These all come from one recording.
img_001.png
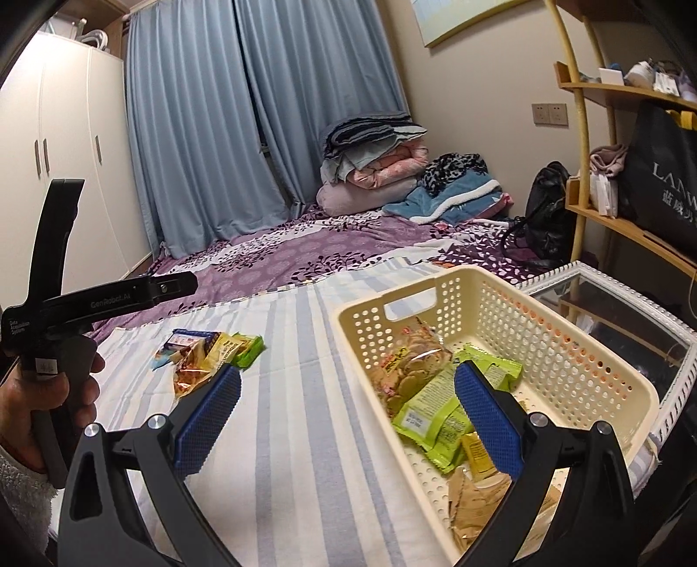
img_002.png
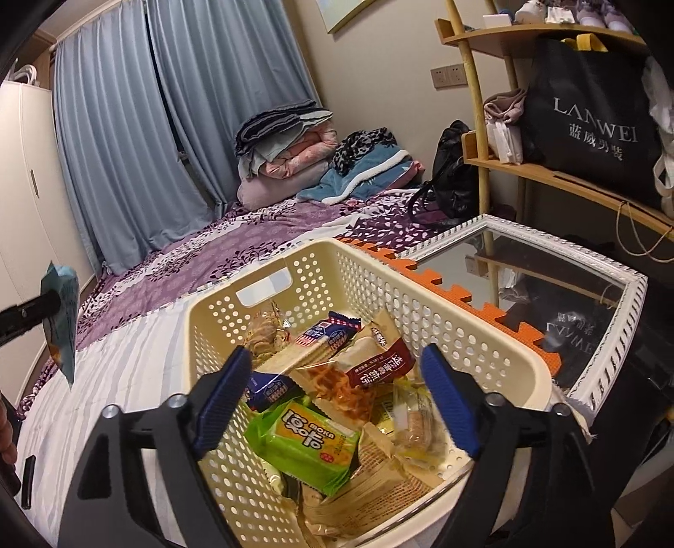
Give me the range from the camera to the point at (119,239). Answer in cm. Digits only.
120.7
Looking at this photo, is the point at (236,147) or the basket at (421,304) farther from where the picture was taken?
point at (236,147)
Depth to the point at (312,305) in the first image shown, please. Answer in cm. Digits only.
55.8
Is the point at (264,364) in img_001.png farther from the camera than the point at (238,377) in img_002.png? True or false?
True.
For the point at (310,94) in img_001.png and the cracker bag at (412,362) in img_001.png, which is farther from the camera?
point at (310,94) in img_001.png
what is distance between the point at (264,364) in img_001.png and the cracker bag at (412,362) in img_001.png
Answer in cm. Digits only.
23.9
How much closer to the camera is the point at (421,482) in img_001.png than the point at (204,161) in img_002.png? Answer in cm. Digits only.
112.8
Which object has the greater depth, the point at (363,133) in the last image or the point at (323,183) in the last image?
point at (323,183) in the last image
